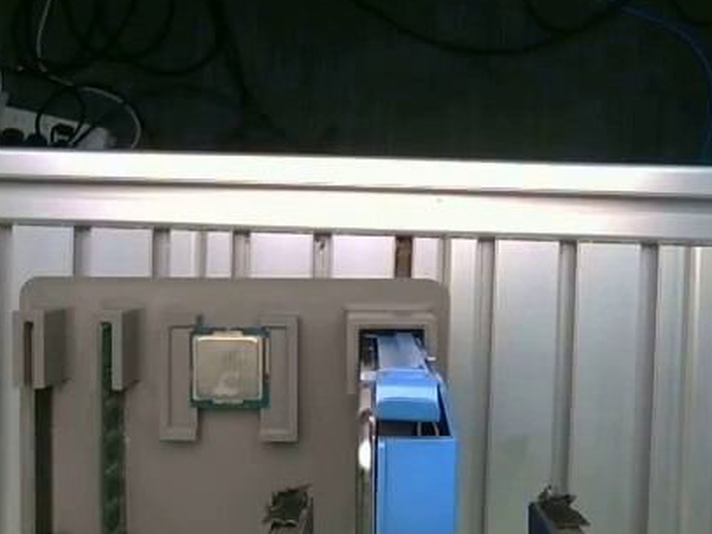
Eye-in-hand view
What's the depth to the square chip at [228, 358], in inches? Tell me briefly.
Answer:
The estimated depth of the square chip at [228, 358] from the camera is 12.5 in.
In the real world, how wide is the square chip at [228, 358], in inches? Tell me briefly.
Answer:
The width across the square chip at [228, 358] works out to 1.3 in.
